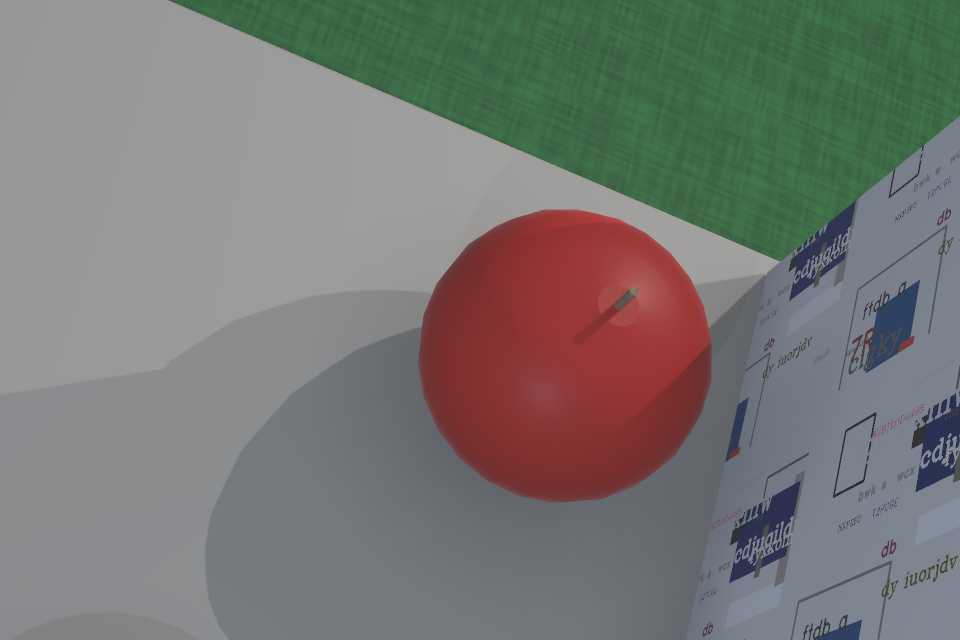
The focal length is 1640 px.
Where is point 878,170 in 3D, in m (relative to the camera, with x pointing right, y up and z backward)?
(0.345, 0.129, -1.420)

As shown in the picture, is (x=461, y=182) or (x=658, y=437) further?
(x=461, y=182)

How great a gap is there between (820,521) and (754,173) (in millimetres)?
963

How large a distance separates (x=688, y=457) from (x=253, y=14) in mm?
838

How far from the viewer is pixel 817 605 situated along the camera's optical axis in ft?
1.376

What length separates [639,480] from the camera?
0.460 metres

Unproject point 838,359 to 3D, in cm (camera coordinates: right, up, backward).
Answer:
(10.2, -1.1, -46.8)

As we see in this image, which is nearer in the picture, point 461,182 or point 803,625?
point 803,625

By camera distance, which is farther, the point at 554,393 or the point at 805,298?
the point at 805,298

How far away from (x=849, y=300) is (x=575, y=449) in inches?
3.93

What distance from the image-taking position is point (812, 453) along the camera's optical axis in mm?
460

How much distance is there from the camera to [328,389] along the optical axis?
0.486m

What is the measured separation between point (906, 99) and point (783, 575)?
42.94 inches

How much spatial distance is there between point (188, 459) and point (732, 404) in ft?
0.582

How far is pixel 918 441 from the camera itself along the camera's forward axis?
1.322 ft

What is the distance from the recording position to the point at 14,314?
46.3 centimetres

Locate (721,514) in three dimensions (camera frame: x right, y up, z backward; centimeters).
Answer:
(7.4, -6.0, -50.6)

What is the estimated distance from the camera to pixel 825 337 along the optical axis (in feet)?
1.587

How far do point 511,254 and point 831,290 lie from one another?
109mm

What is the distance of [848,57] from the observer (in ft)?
4.779

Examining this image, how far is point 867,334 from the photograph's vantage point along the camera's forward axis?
456 mm
